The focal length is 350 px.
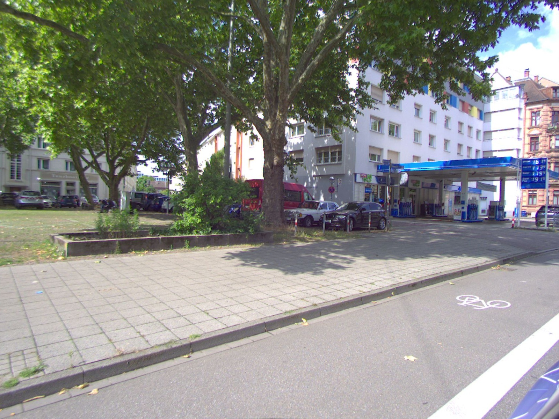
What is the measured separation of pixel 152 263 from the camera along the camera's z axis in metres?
7.03

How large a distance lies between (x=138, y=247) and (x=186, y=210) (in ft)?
7.35

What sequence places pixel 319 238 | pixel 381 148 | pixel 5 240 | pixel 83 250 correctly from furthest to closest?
pixel 381 148 > pixel 319 238 > pixel 5 240 > pixel 83 250

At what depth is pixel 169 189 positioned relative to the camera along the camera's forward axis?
10.4 meters

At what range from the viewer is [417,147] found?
1512 inches

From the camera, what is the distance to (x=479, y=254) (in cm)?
1073

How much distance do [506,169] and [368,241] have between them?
23.7 m

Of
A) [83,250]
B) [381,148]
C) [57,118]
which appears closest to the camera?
[83,250]

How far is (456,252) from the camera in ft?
35.6

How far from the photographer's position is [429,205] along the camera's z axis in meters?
39.4

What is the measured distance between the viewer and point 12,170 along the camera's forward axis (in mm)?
48300

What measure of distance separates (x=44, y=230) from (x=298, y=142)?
1109 inches

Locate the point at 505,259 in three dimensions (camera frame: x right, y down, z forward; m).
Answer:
(6.49, 1.40, 10.11)

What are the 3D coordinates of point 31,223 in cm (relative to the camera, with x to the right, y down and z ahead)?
(-978, 52, 1354)

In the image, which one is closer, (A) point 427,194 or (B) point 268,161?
(B) point 268,161

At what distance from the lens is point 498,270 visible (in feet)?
29.3

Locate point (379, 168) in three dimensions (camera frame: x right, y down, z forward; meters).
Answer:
(9.56, -3.74, 33.24)

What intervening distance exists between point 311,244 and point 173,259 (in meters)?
4.46

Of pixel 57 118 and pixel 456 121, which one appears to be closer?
pixel 57 118

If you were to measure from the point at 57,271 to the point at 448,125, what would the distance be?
154ft

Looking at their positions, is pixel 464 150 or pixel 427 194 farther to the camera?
pixel 464 150

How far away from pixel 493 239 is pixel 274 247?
429 inches

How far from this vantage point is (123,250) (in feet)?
26.2
